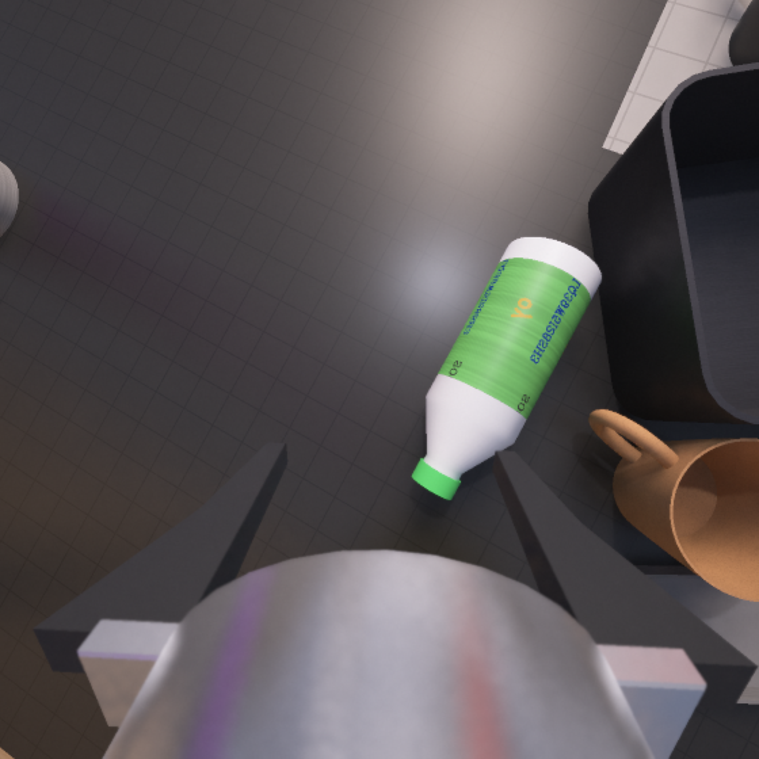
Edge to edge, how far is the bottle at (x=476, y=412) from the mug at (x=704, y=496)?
3 cm

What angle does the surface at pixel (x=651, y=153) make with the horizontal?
90°

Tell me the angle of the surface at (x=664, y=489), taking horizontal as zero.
86°

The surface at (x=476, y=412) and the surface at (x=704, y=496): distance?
18 cm

